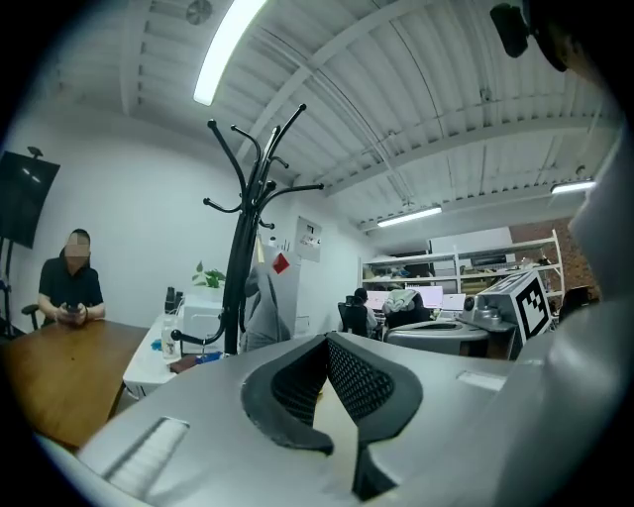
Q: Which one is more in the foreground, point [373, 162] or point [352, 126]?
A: Point [352, 126]
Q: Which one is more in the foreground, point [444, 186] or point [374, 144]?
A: Point [374, 144]
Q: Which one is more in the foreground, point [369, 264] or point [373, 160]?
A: Point [373, 160]
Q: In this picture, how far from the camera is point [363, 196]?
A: 2.53 m
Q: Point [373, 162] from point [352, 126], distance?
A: 0.63 m
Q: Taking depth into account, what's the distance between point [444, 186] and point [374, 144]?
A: 1.60 m
